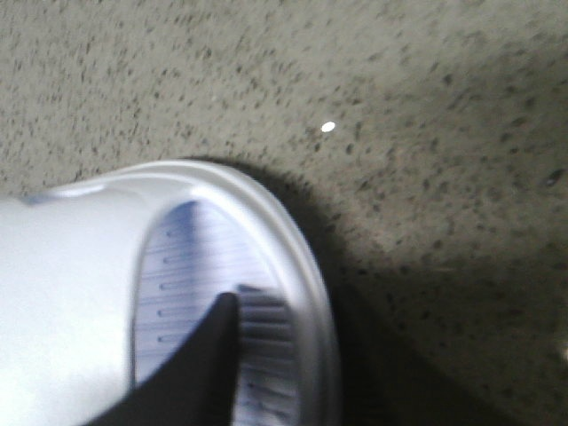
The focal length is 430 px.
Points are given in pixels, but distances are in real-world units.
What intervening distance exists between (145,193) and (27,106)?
12.1cm

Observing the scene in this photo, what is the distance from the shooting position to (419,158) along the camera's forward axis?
124 mm

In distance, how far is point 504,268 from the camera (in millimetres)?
112

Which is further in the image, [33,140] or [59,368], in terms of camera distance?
[33,140]

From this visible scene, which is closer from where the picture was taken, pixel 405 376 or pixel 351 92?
pixel 405 376

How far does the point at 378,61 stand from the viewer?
13.3 centimetres

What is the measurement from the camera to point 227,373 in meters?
0.090

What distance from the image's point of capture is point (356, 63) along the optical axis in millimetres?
136

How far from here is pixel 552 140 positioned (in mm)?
111

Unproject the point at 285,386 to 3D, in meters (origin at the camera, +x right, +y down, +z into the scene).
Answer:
(-0.001, 0.045, 0.108)

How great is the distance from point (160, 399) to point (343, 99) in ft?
0.328

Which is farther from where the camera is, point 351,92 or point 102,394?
point 351,92

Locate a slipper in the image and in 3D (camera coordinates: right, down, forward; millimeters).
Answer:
(71, 283), at (-55, 20, 111)

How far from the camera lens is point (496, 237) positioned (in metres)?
0.113

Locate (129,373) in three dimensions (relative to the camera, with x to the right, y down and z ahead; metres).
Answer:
(-0.038, 0.040, 0.104)

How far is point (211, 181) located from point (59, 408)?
0.068 meters

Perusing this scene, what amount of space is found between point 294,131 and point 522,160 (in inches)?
2.62

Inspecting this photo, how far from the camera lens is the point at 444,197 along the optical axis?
0.120 meters
